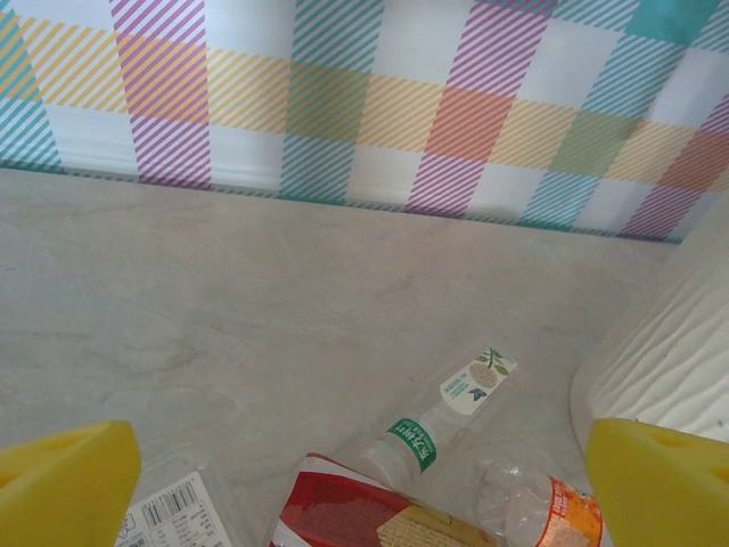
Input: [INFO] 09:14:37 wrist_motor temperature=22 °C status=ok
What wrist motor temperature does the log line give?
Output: 22 °C
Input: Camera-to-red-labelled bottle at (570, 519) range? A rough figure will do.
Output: 12 in
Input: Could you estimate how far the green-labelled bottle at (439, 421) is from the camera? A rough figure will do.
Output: 13 in
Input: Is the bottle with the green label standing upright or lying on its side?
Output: Lying on its side
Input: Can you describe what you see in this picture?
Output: Between two yellow gripper fingers, I see a pale marbled surface with a clear bottle, a red package, an orange-and-red-labelled bottle, a clear pack with a barcode label and a white ribbed object, in front of a colourful checked backdrop.
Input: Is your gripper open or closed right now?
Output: My gripper is open, with its two yellow fingers far apart.
